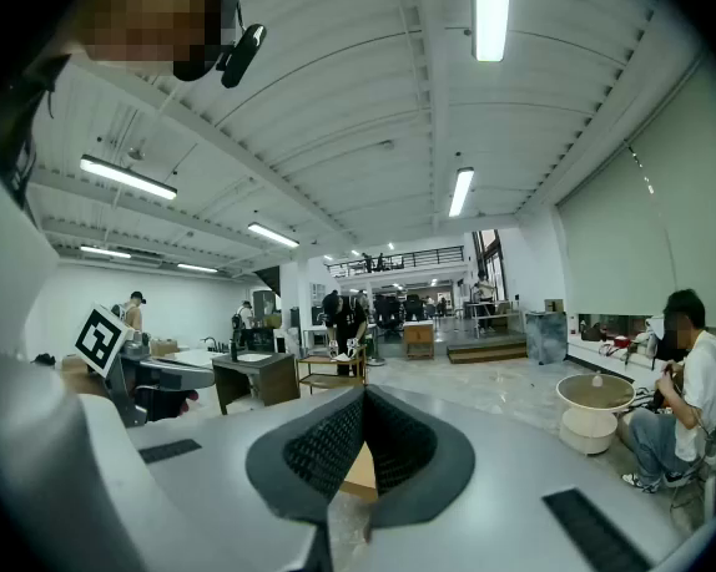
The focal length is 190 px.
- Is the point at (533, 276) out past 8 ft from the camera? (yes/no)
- Yes
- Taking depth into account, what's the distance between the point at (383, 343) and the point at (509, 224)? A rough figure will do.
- 13 ft
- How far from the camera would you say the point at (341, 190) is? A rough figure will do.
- 8 ft
